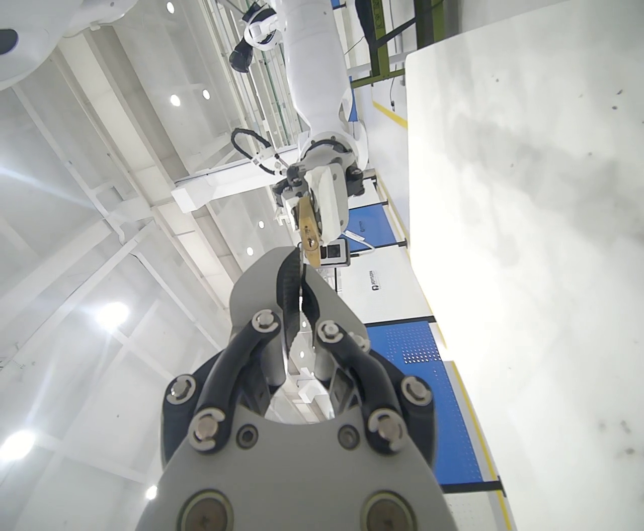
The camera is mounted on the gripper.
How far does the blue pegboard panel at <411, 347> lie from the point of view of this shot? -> 2424 mm.
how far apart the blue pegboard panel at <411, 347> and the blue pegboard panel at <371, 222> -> 2443 mm.
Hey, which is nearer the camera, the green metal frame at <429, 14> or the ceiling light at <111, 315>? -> The green metal frame.
